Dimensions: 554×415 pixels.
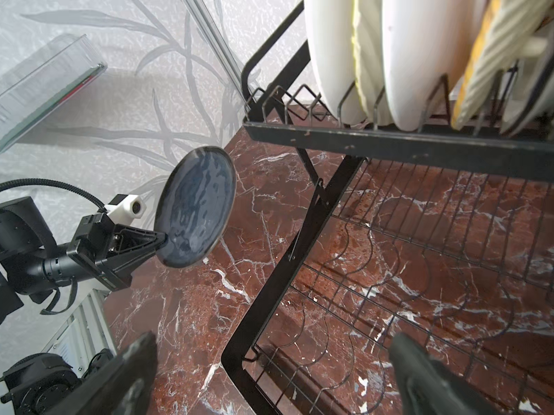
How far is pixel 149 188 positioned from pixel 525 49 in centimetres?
75.7

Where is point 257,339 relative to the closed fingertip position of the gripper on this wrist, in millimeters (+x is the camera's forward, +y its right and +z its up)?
(248, -27, -130)

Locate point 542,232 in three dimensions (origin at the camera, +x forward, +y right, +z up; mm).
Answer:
(278, 309, -27)

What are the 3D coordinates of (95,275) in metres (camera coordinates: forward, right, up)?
(0.314, -0.249, -0.087)

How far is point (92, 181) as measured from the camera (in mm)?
583

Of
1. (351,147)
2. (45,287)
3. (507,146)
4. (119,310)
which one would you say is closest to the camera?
(507,146)

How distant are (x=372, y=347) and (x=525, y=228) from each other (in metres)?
0.227

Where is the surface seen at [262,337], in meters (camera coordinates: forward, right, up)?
(0.356, -0.023, -0.186)

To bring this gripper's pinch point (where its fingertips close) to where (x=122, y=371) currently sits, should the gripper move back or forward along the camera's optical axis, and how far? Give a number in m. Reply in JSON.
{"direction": "back", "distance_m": 0.022}

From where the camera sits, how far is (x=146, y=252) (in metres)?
0.335

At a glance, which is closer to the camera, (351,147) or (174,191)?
(351,147)

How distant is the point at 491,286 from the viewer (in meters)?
0.272

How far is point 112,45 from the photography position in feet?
1.792

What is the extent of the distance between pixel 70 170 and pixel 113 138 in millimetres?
119

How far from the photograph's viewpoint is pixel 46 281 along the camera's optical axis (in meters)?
0.311

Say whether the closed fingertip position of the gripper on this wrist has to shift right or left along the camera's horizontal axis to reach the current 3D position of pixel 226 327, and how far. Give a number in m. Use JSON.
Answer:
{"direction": "left", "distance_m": 0.084}

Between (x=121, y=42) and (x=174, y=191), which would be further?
(x=121, y=42)

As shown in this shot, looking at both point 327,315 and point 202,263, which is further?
point 202,263

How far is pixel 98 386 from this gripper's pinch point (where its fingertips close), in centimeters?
5.8

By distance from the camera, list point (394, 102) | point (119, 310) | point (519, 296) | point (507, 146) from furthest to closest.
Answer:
point (119, 310)
point (519, 296)
point (394, 102)
point (507, 146)

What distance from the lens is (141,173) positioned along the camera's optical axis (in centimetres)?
65.6

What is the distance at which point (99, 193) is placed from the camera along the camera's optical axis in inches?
23.60

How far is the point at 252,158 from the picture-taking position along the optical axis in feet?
2.073

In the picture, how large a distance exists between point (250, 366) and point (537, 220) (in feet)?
1.346

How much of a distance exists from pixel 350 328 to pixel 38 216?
1.466ft

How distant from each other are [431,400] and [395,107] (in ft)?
0.373

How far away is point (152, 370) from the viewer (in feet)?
0.299
